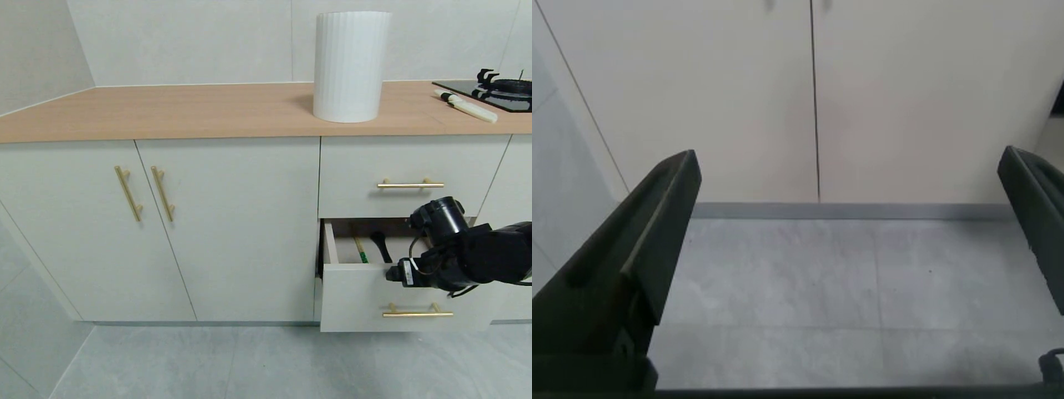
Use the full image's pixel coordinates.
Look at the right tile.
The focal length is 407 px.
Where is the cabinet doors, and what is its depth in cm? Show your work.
Pixel: (923, 63)
Edges: (816, 76), (1063, 76)
Span in pixels = 1063 - 816 = 247 px
Real span: about 41.2 cm
Distance = focal length * real span / span in pixels = 407 * 41.2 / 247 = 67.9 cm
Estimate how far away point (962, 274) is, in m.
0.903
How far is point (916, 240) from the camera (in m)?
0.961
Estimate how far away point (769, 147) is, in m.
0.785
